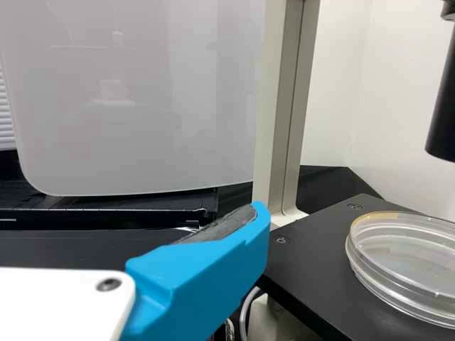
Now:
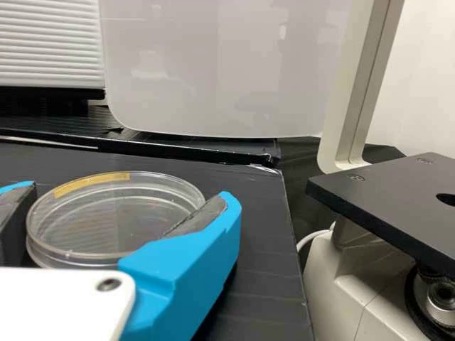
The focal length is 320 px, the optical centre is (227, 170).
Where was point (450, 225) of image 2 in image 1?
[369, 299]
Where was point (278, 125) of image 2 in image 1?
[214, 174]
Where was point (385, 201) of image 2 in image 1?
[308, 271]
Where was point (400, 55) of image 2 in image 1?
[341, 80]
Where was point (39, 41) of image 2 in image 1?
out of view
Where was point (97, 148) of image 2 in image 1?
[15, 220]
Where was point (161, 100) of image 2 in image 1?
[86, 160]
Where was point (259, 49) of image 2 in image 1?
[185, 102]
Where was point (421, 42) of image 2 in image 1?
[359, 67]
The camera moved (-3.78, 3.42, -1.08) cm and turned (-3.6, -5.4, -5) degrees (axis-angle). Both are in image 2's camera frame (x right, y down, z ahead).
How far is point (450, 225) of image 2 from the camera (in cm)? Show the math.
In image 1: (369, 299)
Lens distortion: small
Corrected for the turn = (369, 299) rotated by (3.6, 5.4, 5) degrees = (391, 295)
Shift in y = 295 - 225 = 70 px
Pixels from centre = 295 - 170 = 125 px
Depth = (focal length × move down - pixels from centre × move ahead) / shift = (320 × 3.42 - 125 × (-1.08)) / 70 = (1094.4 - (-135)) / 70 = 1229.4 / 70 = 17.6 cm
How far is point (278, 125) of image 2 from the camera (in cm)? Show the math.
In image 1: (214, 174)
Lens distortion: small
Corrected for the turn = (214, 174) rotated by (3.6, 5.4, 5) degrees = (245, 154)
Shift in x = 245 - 278 = -33 px
Pixels from centre = 245 - 227 = 18 px
Depth = (focal length × move right - pixels from centre × move ahead) / shift = (320 × (-3.78) - 18 × (-1.08)) / (-33) = (-1209.6 - (-19.44)) / (-33) = -1190.16 / (-33) = 36.1 cm
